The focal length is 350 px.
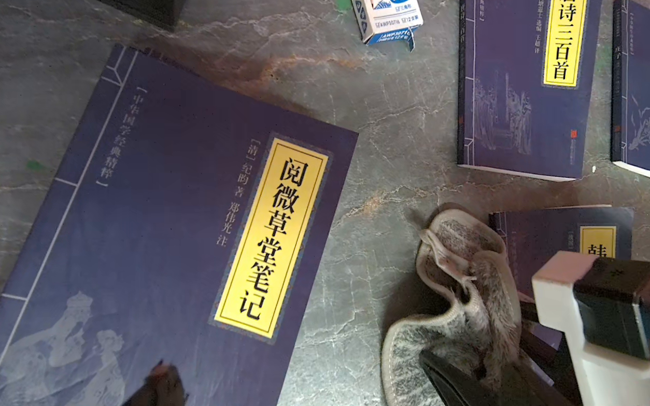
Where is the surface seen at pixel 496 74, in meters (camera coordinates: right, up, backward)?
(0.152, 0.107, -0.295)

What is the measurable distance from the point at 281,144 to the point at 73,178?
0.095m

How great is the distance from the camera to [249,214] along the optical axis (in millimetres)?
183

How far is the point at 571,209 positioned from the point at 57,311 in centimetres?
38.2

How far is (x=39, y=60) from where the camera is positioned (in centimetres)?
18.8

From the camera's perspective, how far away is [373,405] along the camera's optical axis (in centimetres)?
25.3

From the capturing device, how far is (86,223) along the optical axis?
0.167 meters

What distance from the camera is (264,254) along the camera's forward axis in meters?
0.183

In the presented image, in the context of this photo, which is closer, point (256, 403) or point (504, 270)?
point (256, 403)

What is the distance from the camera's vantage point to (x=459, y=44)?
0.294 m

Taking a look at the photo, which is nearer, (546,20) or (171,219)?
(171,219)

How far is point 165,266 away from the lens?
6.93 inches

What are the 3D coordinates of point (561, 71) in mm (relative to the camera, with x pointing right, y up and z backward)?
(219, 114, -307)

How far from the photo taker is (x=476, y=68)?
288mm

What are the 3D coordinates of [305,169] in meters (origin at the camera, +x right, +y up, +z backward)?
(-0.010, 0.017, -0.182)

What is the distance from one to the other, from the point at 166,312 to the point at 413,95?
0.221 metres

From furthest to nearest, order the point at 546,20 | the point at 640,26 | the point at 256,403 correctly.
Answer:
the point at 640,26
the point at 546,20
the point at 256,403

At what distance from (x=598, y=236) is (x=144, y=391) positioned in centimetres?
37.7

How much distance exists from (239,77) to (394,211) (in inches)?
5.54

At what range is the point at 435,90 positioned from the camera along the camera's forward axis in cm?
28.3

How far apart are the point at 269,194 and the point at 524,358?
9.03 inches

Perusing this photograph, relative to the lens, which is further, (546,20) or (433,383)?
(546,20)

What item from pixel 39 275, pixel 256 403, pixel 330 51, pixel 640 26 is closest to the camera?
pixel 39 275
